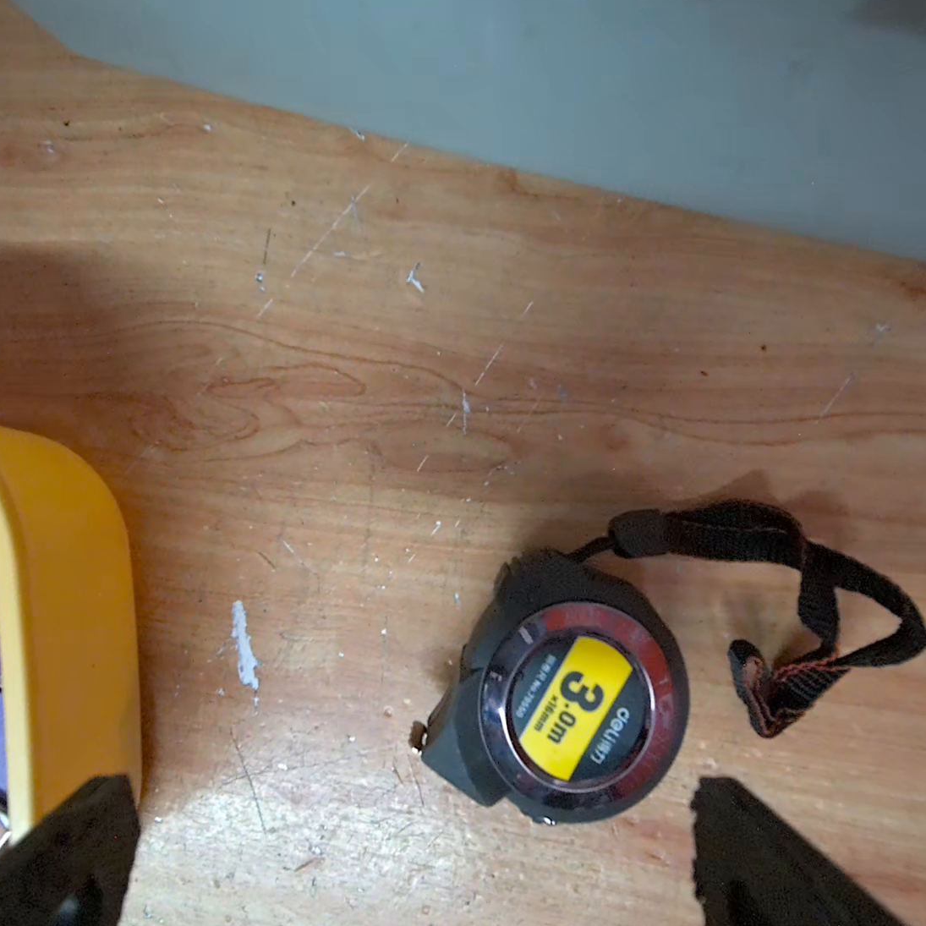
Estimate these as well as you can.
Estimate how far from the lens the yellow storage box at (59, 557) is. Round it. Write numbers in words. Six inches
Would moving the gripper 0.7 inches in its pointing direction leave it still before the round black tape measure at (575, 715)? Yes
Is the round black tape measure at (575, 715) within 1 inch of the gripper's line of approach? No
